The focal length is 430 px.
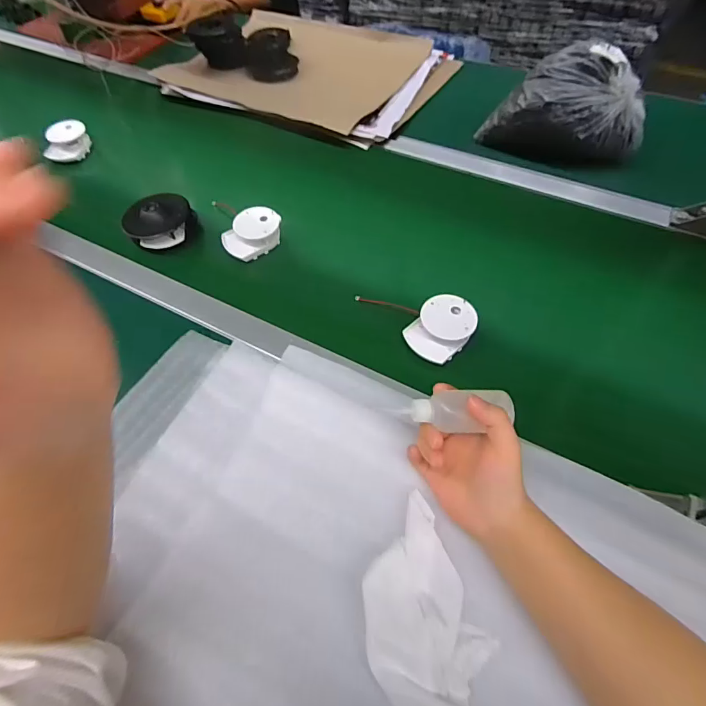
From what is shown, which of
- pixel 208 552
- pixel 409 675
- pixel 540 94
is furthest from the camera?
pixel 540 94

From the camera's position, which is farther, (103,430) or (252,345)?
(252,345)

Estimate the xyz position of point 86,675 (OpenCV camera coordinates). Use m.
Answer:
(-0.160, 0.192, 0.264)

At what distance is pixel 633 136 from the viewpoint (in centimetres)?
65.3

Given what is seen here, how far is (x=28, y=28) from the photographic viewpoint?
100.8 cm

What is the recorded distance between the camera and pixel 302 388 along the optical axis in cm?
46.2

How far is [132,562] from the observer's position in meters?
0.389

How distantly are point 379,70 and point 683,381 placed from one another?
85.8cm

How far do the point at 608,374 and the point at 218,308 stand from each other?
692 millimetres

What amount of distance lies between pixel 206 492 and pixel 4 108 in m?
1.455

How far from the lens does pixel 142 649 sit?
1.166 ft

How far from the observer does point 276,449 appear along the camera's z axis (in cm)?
42.9

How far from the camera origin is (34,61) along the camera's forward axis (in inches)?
40.76

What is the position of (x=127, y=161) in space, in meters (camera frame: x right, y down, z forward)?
(-0.621, -0.529, 1.120)

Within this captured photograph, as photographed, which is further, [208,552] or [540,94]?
[540,94]

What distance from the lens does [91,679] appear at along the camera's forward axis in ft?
0.873

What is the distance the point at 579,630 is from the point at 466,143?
2.348ft

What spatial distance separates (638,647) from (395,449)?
217mm

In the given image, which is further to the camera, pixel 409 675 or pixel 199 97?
pixel 199 97

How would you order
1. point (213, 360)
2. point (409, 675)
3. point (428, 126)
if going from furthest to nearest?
point (428, 126), point (213, 360), point (409, 675)

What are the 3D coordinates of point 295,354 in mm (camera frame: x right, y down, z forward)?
(-67, 1, 493)

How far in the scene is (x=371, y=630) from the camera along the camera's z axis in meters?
0.348

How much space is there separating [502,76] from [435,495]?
88.5cm
